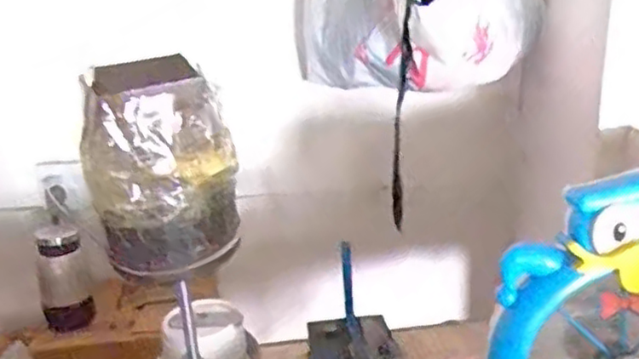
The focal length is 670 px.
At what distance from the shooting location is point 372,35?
3.053 ft

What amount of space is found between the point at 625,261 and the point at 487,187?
75.9 centimetres

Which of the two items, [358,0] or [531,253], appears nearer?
[531,253]

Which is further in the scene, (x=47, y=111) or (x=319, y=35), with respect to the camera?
(x=47, y=111)

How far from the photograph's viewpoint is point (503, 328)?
0.589 metres

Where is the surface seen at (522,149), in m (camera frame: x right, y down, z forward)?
(0.385, -0.057, 1.266)

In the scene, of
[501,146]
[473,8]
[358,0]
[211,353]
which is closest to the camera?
[211,353]

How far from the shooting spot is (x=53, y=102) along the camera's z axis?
1.089m

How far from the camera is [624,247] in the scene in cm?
54.9

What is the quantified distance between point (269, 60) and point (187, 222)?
2.571 feet

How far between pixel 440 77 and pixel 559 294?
0.409m

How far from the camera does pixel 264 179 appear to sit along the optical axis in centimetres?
122.9

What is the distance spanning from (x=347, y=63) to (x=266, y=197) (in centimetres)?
35.3

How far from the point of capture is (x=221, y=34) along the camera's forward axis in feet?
2.775

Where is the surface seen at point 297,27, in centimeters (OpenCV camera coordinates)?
(-3.4, -23.7, 104.2)

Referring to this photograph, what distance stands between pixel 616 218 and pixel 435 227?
2.537 feet

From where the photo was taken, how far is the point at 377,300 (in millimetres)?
1309

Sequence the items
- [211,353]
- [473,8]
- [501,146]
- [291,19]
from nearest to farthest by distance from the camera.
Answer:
1. [211,353]
2. [473,8]
3. [291,19]
4. [501,146]

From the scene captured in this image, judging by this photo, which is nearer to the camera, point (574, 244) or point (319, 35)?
point (574, 244)

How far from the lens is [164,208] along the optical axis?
265 mm

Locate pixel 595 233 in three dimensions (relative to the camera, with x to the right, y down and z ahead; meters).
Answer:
(0.225, 0.044, 0.546)

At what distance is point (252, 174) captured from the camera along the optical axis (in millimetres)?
1222

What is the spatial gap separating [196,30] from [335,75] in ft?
1.093
